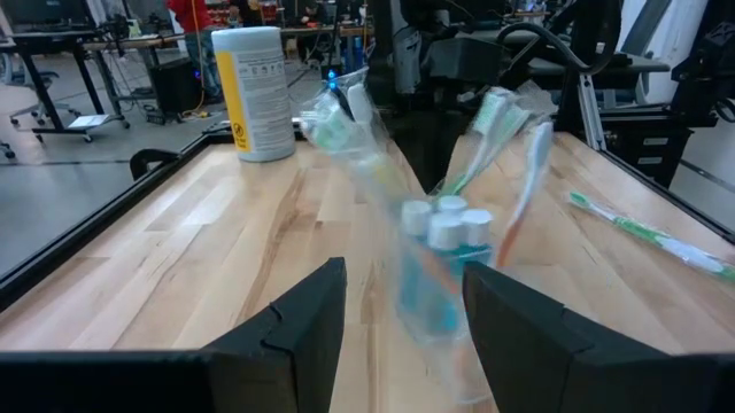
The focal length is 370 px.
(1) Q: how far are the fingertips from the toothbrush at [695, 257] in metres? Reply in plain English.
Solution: Straight-line range from the fingertips to the toothbrush at [695, 257]: 0.367 m.
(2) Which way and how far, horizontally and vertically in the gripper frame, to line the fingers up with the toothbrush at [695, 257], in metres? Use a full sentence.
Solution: To center the toothbrush at [695, 257] on the tool axis, the gripper moves 0.287 m right and 0.100 m down.
